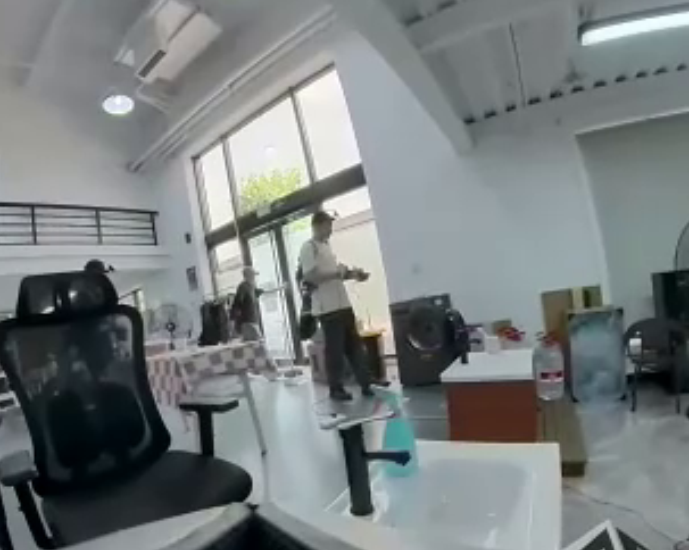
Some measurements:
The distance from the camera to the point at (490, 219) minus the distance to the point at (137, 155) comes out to -2.49 meters.
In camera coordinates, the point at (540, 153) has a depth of 3.78 meters.
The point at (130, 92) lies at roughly 5.36 meters from the camera.
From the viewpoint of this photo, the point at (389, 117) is 4.48 meters away.
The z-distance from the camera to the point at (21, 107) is 4.41 meters.
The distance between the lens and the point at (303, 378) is 4.43 meters.
